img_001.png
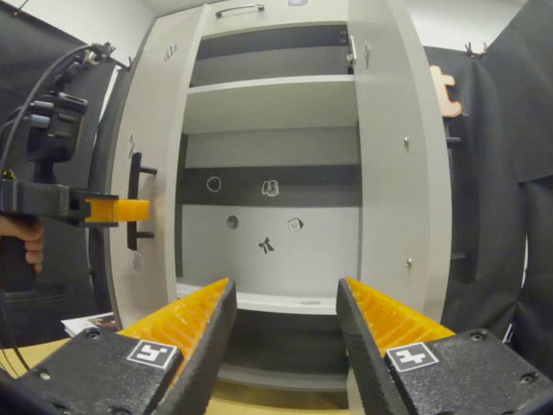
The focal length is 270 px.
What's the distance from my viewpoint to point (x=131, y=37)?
The camera is 111.0 centimeters from point (x=131, y=37).
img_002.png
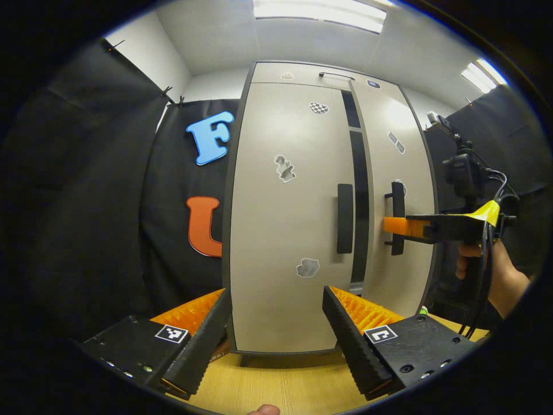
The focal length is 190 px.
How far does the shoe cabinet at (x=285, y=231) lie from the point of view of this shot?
The shoe cabinet at (x=285, y=231) sits about 33.3 centimeters away.
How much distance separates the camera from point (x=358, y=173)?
It's about 34.9 centimeters away.
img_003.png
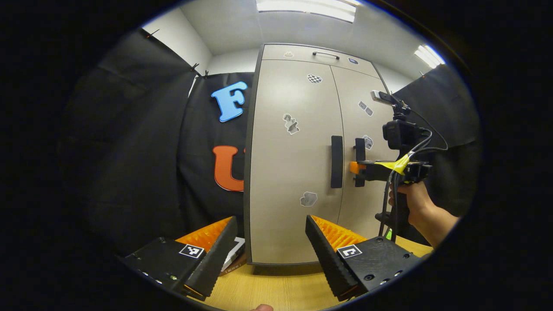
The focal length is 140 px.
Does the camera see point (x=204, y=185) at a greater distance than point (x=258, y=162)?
Yes.
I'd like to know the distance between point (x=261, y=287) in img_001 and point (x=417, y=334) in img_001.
Around 67.3 centimeters, point to point.
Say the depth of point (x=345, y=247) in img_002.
30.3 centimeters.
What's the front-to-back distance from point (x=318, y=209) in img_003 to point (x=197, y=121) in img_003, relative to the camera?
38.3 centimeters.
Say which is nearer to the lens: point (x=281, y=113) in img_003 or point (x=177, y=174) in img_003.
Point (x=281, y=113) in img_003 is nearer the lens.
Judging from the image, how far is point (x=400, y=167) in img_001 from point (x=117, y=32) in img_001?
Looks like 168.4 centimeters.
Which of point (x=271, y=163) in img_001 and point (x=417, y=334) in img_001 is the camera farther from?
Point (x=271, y=163) in img_001 is further.
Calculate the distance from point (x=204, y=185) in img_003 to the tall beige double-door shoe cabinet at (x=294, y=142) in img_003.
About 60.1 centimeters.
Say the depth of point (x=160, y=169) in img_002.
68.8 centimeters.
